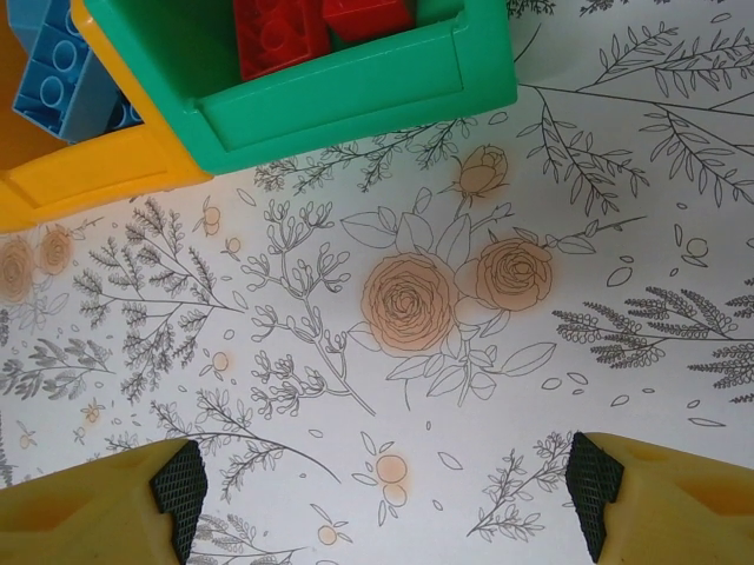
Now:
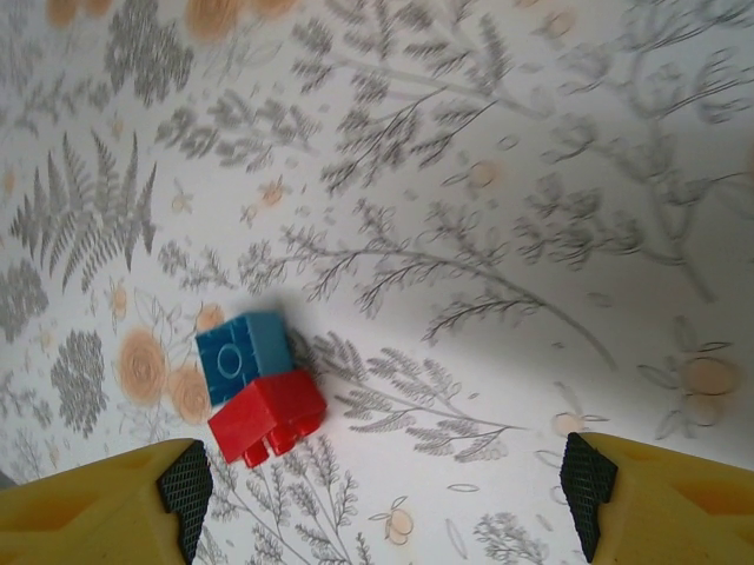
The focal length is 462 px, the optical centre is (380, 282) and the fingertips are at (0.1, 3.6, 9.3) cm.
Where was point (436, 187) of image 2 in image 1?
[196, 378]
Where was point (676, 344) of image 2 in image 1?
[367, 451]
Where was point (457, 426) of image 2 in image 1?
[263, 562]
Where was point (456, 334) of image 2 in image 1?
[240, 488]
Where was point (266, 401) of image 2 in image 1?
out of view
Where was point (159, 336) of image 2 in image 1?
out of view
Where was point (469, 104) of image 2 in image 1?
[198, 312]
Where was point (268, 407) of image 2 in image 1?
out of view
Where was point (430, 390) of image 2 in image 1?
[238, 538]
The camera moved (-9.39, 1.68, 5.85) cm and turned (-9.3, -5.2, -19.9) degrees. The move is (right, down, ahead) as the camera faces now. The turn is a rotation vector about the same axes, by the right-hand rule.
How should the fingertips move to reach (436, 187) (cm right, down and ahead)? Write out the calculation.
In image 1: (196, 378)
Lens distortion: small
Without the rotation = (196, 378) rotated by (9.3, 5.2, 19.9) degrees = (236, 243)
Parallax in x = 236 - 436 = -200 px
Pixels from centre = 236 - 380 = -144 px
Depth = (focal length × move right - pixels from centre × move ahead) / parallax = (462 × (-9.39) - (-144) × 5.85) / (-200) = (-4338.18 - (-842.4)) / (-200) = -3495.78 / (-200) = 17.5 cm
Right of the camera = (x - centre x) × depth / focal length = (436 - 380) × 17.5 / 462 = 2.1 cm
Down from the camera = (y - centre y) × depth / focal length = (187 - 282) × 17.5 / 462 = -3.6 cm
Offset = (right, down, depth) - fingertips = (2.1, -3.6, 17.5) - (0.1, 3.6, 9.3) = (2.0, -7.2, 8.2) cm
Between the fingers? no
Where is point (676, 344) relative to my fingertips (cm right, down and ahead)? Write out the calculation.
In image 1: (367, 451)
Lens distortion: small
Without the rotation = (367, 451) rotated by (9.3, 5.2, 19.9) degrees = (366, 364)
Parallax in x = 366 - 676 = -310 px
Pixels from centre = 366 - 380 = -14 px
Depth = (focal length × move right - pixels from centre × move ahead) / parallax = (462 × (-9.39) - (-14) × 5.85) / (-310) = (-4338.18 - (-81.9)) / (-310) = -4256.28 / (-310) = 13.7 cm
Right of the camera = (x - centre x) × depth / focal length = (676 - 380) × 13.7 / 462 = 8.8 cm
Down from the camera = (y - centre y) × depth / focal length = (344 - 282) × 13.7 / 462 = 1.8 cm
Offset = (right, down, depth) - fingertips = (8.8, 1.8, 13.7) - (0.1, 3.6, 9.3) = (8.7, -1.8, 4.4) cm
Between the fingers? no
